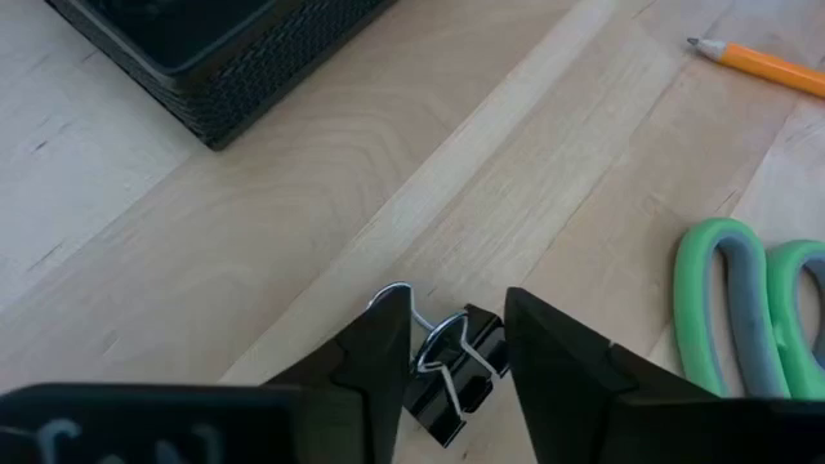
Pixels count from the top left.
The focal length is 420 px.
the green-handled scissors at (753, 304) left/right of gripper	right
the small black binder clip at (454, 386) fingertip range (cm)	2
